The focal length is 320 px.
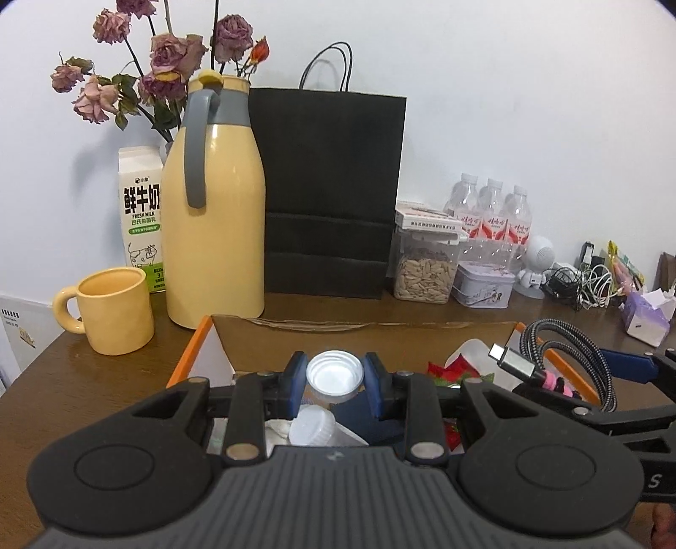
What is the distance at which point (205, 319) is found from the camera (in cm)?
26.6

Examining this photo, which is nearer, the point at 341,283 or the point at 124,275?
the point at 124,275

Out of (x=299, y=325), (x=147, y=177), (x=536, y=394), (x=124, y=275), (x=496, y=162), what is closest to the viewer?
(x=536, y=394)

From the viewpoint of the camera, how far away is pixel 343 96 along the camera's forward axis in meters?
0.421

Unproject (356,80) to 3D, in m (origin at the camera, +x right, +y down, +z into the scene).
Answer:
(0.038, -0.377, 0.501)

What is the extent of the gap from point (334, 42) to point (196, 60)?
281mm

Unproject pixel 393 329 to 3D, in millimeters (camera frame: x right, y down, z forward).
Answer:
(56, 45, 299)

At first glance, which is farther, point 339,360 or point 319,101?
point 319,101

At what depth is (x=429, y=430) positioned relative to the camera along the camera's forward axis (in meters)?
0.067

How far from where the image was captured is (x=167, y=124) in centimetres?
41.1

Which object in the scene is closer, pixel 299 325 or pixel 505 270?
pixel 299 325

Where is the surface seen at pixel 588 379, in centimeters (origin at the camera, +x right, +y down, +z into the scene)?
(35.7, 13.7, 32.4)

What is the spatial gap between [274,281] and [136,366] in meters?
0.267

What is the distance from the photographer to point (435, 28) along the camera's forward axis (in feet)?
1.493

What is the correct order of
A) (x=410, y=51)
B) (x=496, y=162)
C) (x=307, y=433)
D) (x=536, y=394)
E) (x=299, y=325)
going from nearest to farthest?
(x=536, y=394)
(x=307, y=433)
(x=299, y=325)
(x=410, y=51)
(x=496, y=162)

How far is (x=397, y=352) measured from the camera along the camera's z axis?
0.310m

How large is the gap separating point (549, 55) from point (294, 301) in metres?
0.794

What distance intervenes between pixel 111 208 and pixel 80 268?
199mm

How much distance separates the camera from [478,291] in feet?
1.684

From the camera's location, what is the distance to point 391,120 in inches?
16.74

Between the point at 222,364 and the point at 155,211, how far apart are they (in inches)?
11.34

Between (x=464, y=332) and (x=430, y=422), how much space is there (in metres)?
0.264

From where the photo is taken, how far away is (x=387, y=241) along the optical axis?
49.3cm
